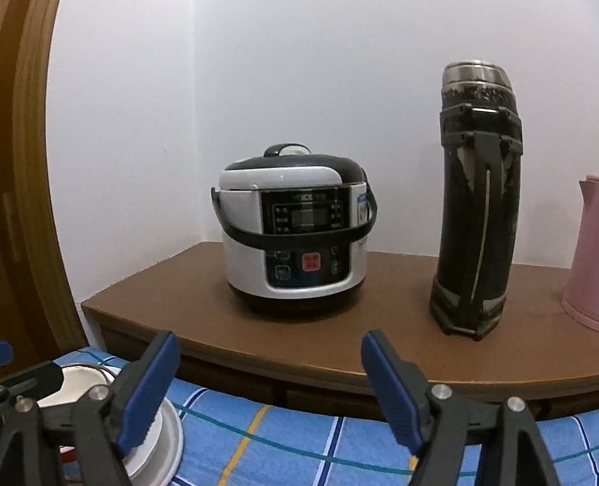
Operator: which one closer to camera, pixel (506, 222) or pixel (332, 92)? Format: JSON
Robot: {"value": "pixel (506, 222)"}
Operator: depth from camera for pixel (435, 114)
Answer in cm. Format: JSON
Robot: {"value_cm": 51.0}
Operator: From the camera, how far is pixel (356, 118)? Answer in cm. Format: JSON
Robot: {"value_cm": 55.8}
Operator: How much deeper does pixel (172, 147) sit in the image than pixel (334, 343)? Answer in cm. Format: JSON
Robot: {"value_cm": 27.1}
